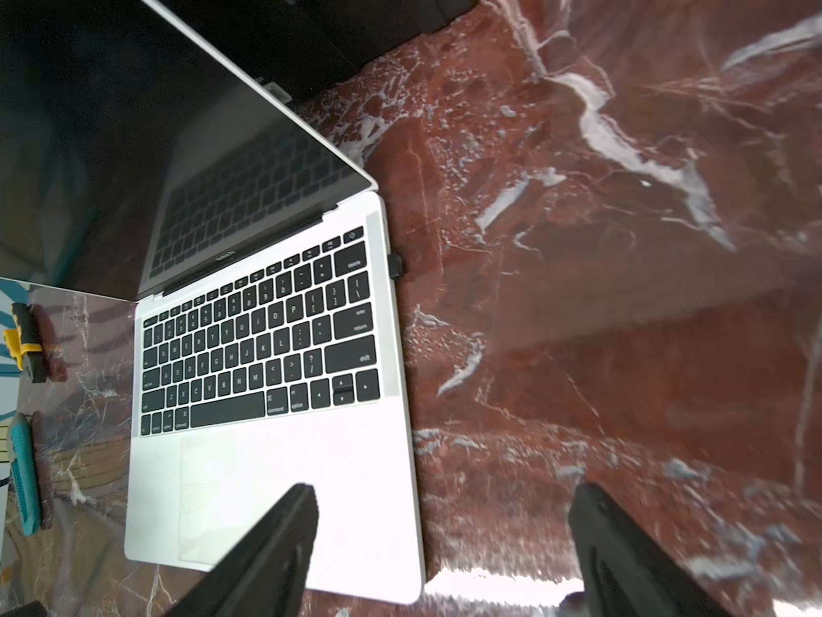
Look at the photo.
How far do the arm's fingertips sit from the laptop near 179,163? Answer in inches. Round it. 8
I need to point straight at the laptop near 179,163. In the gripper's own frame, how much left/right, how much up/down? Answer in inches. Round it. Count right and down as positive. (-6, -3)
